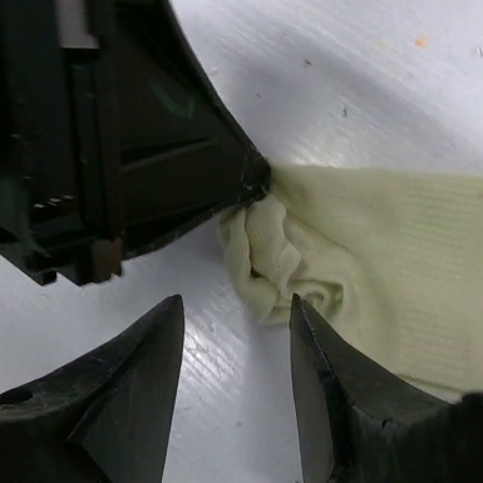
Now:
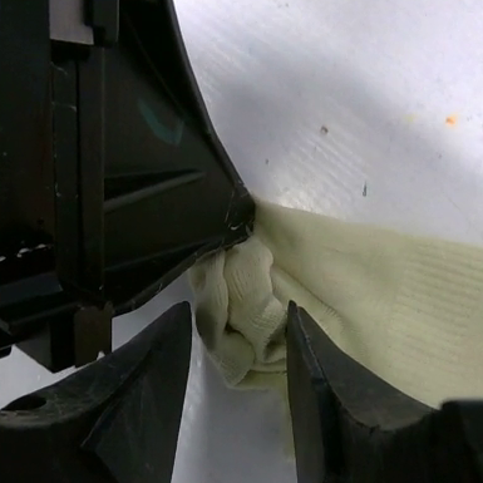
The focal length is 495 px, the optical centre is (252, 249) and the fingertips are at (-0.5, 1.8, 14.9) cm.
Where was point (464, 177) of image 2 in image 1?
[434, 93]
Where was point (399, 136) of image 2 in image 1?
[373, 61]
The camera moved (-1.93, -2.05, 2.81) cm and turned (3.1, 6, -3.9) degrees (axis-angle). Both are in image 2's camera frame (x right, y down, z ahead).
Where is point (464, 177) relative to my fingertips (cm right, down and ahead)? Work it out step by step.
Same point in image 1: (434, 93)
Lens distortion: small
Without the rotation = (434, 93) rotated by (-3.1, -6, 3.9) degrees = (384, 137)
Disparity in x = 384 − 464 = -80 px
Pixels from centre = 384 − 252 = 132 px
Depth = (focal length × move right − pixels from centre × move ahead) ÷ disparity = (495 × (-1.93) − 132 × 2.81) ÷ (-80) = (-955.35 − 370.92) ÷ (-80) = -1326.27 ÷ (-80) = 16.6 cm
Right of the camera = (x − centre x) × depth ÷ focal length = (464 − 252) × 16.6 ÷ 495 = 7.1 cm
Down from the camera = (y − centre y) × depth ÷ focal length = (177 − 249) × 16.6 ÷ 495 = -2.4 cm
Offset = (right, down, depth) − fingertips = (7.1, -2.4, 16.6) − (-0.5, 1.8, 14.9) = (7.6, -4.2, 1.7) cm
Between the fingers? no
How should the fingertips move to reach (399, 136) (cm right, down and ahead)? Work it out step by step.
Same point in image 1: (373, 61)
Lens distortion: small
Without the rotation = (373, 61) rotated by (-3.1, -6, 3.9) degrees = (329, 101)
Disparity in x = 329 − 399 = -70 px
Pixels from centre = 329 − 252 = 77 px
Depth = (focal length × move right − pixels from centre × move ahead) ÷ disparity = (495 × (-1.93) − 77 × 2.81) ÷ (-70) = (-955.35 − 216.37) ÷ (-70) = -1171.72 ÷ (-70) = 16.7 cm
Right of the camera = (x − centre x) × depth ÷ focal length = (399 − 252) × 16.7 ÷ 495 = 5.0 cm
Down from the camera = (y − centre y) × depth ÷ focal length = (136 − 249) × 16.7 ÷ 495 = -3.8 cm
Offset = (right, down, depth) − fingertips = (5.0, -3.8, 16.7) − (-0.5, 1.8, 14.9) = (5.5, -5.6, 1.8) cm
Between the fingers? no
